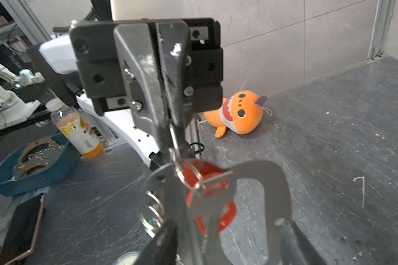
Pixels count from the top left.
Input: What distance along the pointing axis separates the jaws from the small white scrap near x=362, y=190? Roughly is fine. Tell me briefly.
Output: 0.25 m more.
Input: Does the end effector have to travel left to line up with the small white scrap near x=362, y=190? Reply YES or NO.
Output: NO
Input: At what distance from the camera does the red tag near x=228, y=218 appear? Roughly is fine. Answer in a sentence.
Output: The camera is 0.10 m from the red tag near x=228, y=218.
